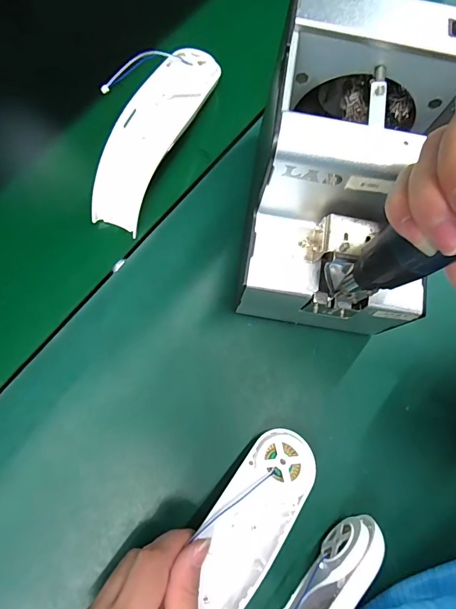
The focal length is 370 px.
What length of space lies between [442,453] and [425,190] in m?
0.259

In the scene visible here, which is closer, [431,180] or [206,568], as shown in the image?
[431,180]

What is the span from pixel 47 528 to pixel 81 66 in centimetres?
78.4

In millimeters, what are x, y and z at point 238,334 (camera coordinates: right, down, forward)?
(9, 26, 316)

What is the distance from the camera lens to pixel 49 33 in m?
0.670

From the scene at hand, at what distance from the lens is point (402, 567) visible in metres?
0.279

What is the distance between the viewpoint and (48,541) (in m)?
0.272

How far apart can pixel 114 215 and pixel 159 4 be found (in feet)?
2.114

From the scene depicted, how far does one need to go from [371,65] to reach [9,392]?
1.130 ft

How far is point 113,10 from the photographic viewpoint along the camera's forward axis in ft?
2.339

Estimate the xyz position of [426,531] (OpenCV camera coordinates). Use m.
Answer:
(0.161, 0.184, 0.293)

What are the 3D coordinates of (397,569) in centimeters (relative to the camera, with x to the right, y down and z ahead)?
(13.0, 20.3, 27.7)

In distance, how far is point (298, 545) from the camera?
282 mm

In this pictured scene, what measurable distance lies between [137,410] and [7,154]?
621 millimetres

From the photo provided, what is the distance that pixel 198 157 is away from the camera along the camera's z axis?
1.225 ft

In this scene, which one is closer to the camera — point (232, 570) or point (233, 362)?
point (232, 570)

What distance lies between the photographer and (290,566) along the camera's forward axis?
0.907ft

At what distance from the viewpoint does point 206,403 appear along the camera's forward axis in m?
0.301

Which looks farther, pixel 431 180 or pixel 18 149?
pixel 18 149

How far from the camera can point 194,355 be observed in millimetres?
307

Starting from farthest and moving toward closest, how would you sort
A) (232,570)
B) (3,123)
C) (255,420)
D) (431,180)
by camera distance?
(3,123), (255,420), (232,570), (431,180)

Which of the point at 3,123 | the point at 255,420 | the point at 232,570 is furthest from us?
the point at 3,123

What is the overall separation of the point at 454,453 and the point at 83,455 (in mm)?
307
